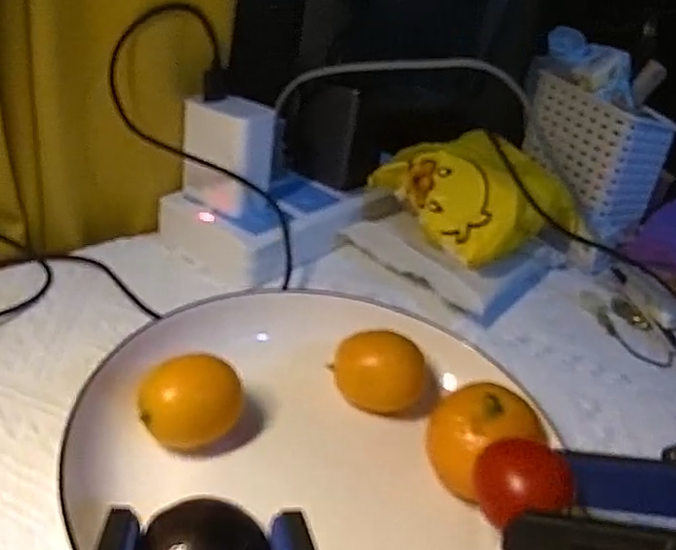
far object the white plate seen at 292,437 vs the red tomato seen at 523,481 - the white plate
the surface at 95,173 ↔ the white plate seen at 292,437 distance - 17.6 centimeters
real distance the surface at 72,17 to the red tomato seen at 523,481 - 25.7 centimeters
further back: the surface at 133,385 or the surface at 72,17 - the surface at 72,17
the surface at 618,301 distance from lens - 36.8 centimeters
